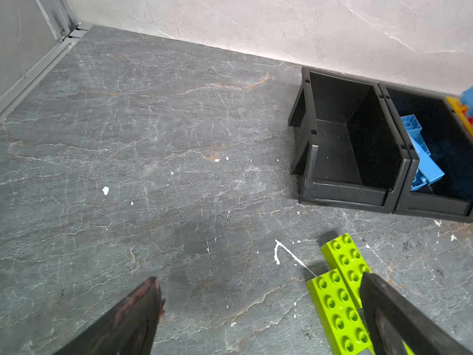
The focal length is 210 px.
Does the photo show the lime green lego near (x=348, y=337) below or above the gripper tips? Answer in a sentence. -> In the photo, the lime green lego near (x=348, y=337) is below the gripper tips.
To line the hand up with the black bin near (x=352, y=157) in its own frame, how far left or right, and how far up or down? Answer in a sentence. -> To line the gripper up with the black bin near (x=352, y=157) in its own frame, it should move 0.145 m to the right and 0.036 m down.
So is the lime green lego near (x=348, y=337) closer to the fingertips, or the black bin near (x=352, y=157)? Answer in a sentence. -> The hand is nearer to either the lime green lego near (x=348, y=337) or the black bin near (x=352, y=157), and that one is the lime green lego.
